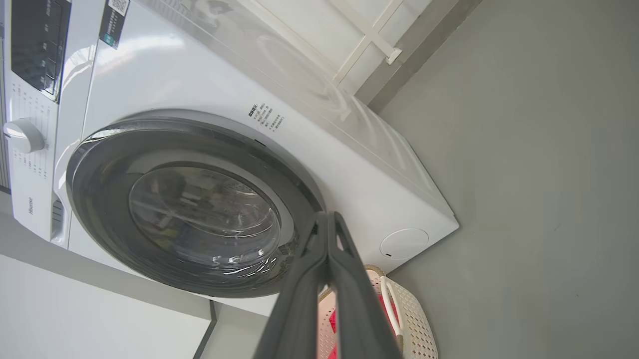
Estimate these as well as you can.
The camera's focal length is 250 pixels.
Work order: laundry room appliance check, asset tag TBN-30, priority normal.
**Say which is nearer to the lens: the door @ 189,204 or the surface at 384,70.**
door @ 189,204

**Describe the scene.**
A white front-loading washing machine stands on a plain grey floor, seen at a tilted angle. A light-coloured basket with something red inside sits beside it. Dark gripper fingers reach in from the bottom edge of the photo.

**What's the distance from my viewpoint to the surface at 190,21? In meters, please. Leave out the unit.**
0.319

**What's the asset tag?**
The asset tag is TBN-30.

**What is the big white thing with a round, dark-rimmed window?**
A front-loading washing machine.

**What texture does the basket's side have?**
The basket's side is perforated with many small holes.

